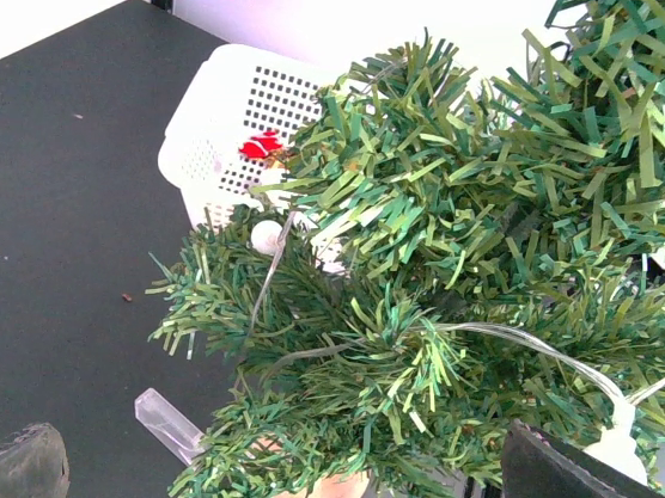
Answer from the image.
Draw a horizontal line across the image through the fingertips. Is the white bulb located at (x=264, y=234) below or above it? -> above
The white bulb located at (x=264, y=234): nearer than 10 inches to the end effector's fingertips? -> yes
